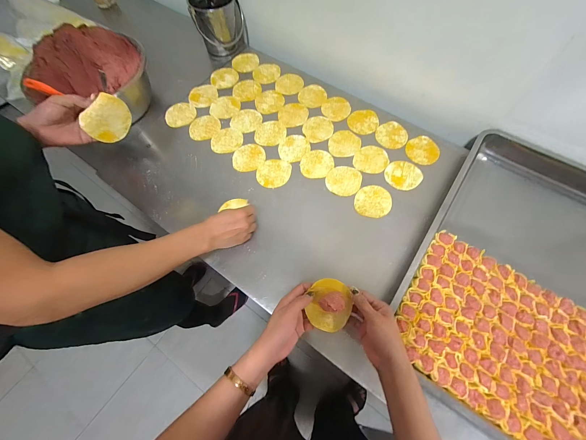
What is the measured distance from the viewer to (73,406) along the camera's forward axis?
1169mm

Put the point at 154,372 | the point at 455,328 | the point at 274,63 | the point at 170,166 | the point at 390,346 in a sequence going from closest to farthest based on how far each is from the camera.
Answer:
the point at 390,346 → the point at 455,328 → the point at 170,166 → the point at 274,63 → the point at 154,372

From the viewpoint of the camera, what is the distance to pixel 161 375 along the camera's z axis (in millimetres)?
1175

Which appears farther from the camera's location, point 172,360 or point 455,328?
point 172,360

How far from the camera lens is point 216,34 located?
74.2cm

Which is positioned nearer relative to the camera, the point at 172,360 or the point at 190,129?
the point at 190,129

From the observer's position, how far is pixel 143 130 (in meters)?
0.680

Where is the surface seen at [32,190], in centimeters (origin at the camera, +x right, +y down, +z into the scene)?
(-41.5, -4.6, 40.0)

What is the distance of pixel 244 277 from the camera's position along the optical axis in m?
0.524

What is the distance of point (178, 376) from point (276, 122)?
1.218 metres

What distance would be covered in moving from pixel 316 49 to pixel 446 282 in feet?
2.447

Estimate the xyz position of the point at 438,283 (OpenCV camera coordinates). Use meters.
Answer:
(0.280, 0.122, 0.483)

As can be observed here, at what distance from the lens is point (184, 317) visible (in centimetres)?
75.9

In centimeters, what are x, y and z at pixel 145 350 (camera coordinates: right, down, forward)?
(-69.7, 61.6, 118.5)

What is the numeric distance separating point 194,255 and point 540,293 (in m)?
0.647

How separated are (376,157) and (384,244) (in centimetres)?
22.6

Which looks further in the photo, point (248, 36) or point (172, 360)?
point (172, 360)

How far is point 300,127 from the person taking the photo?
0.677 meters

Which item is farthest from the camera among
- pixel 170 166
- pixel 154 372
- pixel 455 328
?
pixel 154 372

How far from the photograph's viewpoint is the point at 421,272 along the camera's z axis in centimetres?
48.9

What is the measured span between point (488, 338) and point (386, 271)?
198 mm

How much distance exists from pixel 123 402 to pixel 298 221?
125.4 centimetres

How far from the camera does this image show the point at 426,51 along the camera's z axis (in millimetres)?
613
